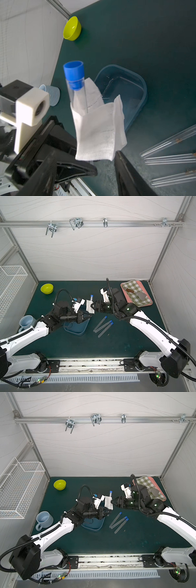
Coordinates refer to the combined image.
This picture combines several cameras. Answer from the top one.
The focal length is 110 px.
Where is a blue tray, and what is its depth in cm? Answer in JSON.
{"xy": [139, 94], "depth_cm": 32.6}
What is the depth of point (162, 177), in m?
0.256
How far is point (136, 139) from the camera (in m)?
0.309
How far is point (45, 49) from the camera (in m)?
0.662
